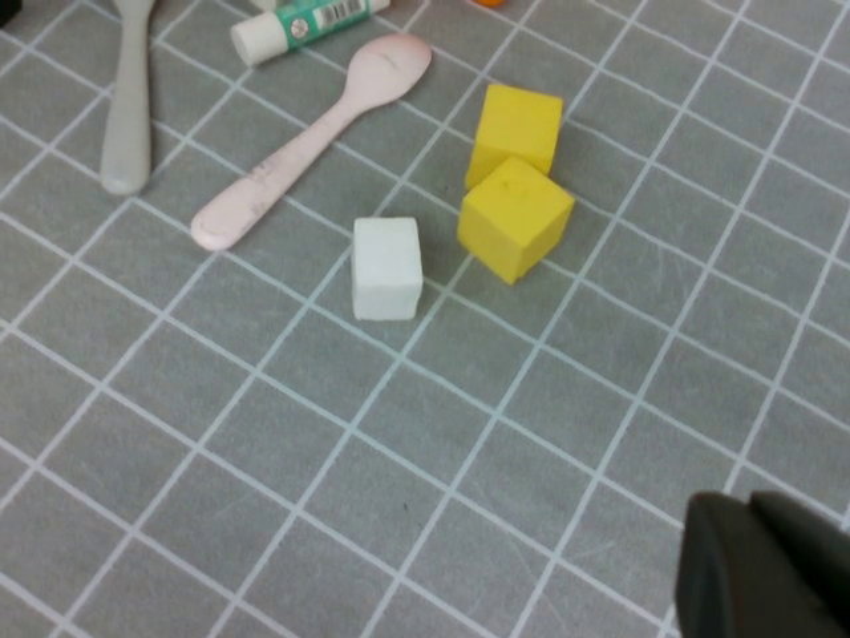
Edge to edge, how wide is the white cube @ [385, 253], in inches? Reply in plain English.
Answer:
Side to side, the width of the white cube @ [385, 253] is about 1.1 inches.
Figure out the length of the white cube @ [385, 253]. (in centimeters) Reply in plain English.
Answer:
In the real world, the longest dimension of the white cube @ [385, 253] is about 4.5 centimeters.
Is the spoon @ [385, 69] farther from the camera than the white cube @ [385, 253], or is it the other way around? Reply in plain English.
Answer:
As for the spoon @ [385, 69] and the white cube @ [385, 253], the farther away is the spoon.
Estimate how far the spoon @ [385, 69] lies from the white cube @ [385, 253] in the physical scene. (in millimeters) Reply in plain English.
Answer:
The straight-line distance between the white cube @ [385, 253] and the spoon @ [385, 69] is 122 millimeters.
